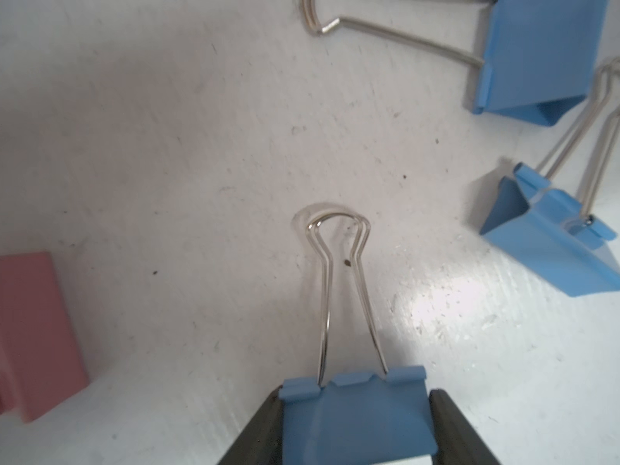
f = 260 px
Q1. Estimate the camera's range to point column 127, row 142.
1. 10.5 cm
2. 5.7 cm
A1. 1.

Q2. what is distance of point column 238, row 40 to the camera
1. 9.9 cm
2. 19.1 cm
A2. 1.

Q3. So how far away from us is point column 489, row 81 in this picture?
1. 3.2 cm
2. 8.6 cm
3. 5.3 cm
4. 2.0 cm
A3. 2.

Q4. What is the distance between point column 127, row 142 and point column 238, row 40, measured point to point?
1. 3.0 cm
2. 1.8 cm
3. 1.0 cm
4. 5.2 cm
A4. 4.

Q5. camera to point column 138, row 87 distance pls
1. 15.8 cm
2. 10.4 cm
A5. 2.

